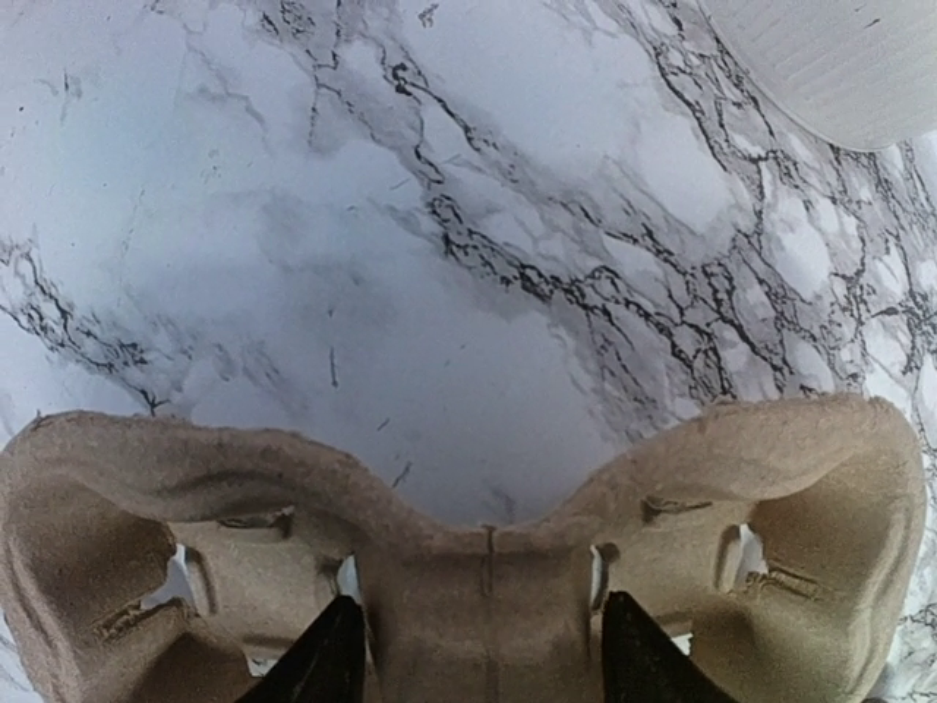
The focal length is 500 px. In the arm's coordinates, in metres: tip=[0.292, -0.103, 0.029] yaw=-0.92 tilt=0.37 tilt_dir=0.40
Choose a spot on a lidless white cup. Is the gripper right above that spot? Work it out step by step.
Lidless white cup: at (846, 66)
Where the gripper would land: (482, 618)
Gap right in the image ≈ 0.094 m
Gap up in the image ≈ 0.126 m
Image right, in the arm's axes = (cos(yaw), sin(yaw)) = (cos(-0.92), sin(-0.92)) = (0.606, -0.796)
Image up, in the arm's axes = (-sin(yaw), cos(yaw)) = (0.796, 0.606)
Move = gap right × image right + gap up × image up = 0.094 × (0.606, -0.796) + 0.126 × (0.796, 0.606) = (0.157, 0.002) m
Goal = tip + move = (0.292, -0.103) + (0.157, 0.002) = (0.449, -0.101) m
Distance to move = √(0.157² + 0.002²) = 0.157 m
Lined up (within 0.02 m)? 0.157 ≥ 0.02, so no
